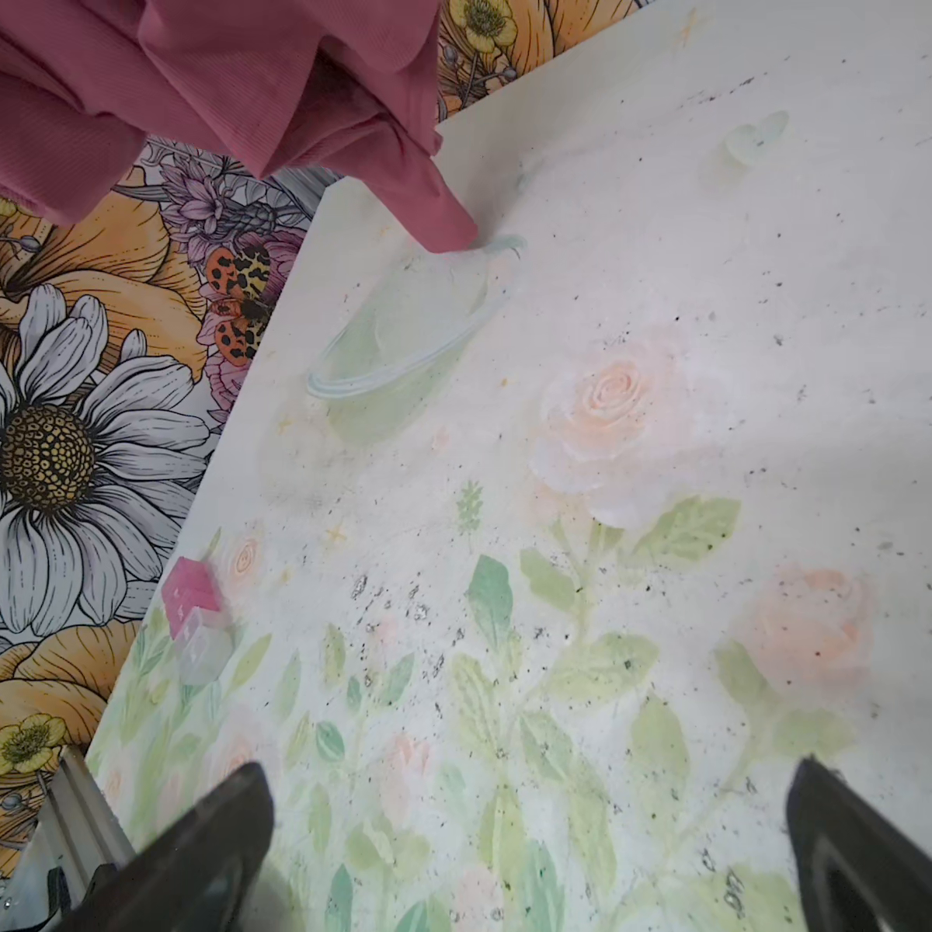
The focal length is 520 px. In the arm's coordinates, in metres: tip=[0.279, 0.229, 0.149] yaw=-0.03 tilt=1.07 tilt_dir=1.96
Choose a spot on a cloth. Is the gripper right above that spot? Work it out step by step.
Cloth: at (26, 95)
Going straight down, the gripper lands at: (744, 776)
Offset right in the image ≈ -0.217 m
Offset up in the image ≈ 0.278 m
Image right, in the arm's axes = (cos(yaw), sin(yaw)) = (cos(-0.03), sin(-0.03)) = (1.000, -0.030)
Image up, in the arm's axes = (-sin(yaw), cos(yaw)) = (0.030, 1.000)
Move = offset right · image right + offset up · image up = -0.217 · (1.000, -0.030) + 0.278 · (0.030, 1.000) = (-0.209, 0.285) m
Target = tip + move = (0.279, 0.229) + (-0.209, 0.285) = (0.070, 0.514) m
Length of the move = √((-0.209)² + 0.285²) = 0.353 m
Lined up (within 0.02 m)? 0.353 ≥ 0.02, so no
